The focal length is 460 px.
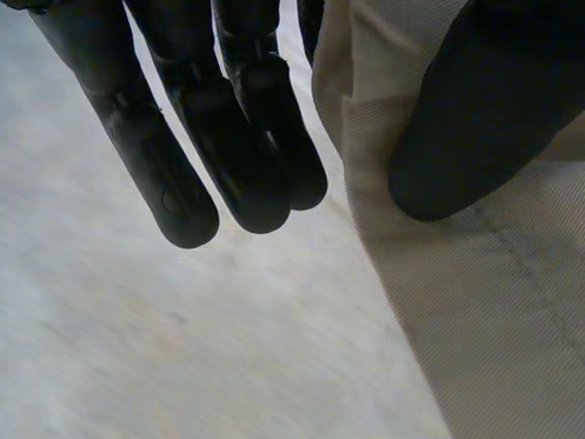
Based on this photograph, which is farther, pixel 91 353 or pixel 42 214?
pixel 42 214

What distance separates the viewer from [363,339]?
1.816 feet

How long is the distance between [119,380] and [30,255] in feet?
0.856

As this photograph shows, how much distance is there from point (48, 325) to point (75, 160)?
28.9 cm

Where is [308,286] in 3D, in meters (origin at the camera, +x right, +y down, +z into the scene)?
(0.022, 0.088, 0.601)

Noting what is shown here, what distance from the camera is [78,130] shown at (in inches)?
32.59

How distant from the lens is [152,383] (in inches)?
22.46

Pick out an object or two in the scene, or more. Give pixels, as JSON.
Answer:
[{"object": "trousers", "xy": [545, 337]}]

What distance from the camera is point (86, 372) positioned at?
23.37 inches

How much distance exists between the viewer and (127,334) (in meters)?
0.610

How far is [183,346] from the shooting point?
0.588 m

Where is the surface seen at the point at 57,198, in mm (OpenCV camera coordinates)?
(-377, -34, 754)

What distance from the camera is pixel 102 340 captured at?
61.2 centimetres

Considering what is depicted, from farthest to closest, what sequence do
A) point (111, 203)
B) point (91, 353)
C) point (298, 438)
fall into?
point (111, 203) → point (91, 353) → point (298, 438)

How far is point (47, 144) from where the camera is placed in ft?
2.698

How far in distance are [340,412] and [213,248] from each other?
28.0 centimetres

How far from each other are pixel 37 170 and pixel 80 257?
21.2 cm

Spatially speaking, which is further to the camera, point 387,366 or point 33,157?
point 33,157
